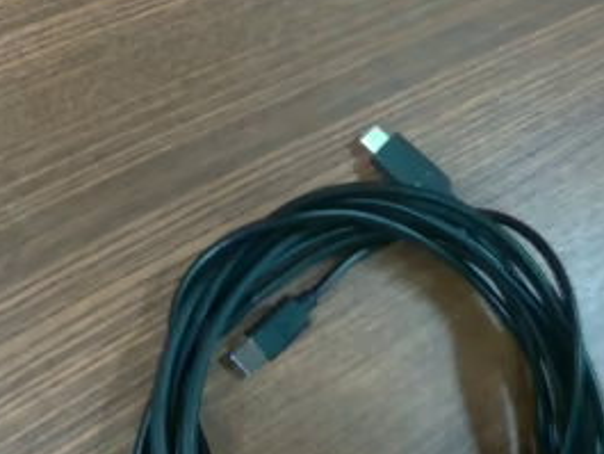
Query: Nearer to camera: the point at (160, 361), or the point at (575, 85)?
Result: point at (160, 361)
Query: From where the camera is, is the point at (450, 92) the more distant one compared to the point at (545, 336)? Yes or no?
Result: Yes
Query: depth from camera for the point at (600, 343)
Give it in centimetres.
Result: 23.0
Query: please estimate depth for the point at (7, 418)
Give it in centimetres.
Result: 18.0
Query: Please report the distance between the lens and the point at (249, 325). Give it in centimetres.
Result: 20.2
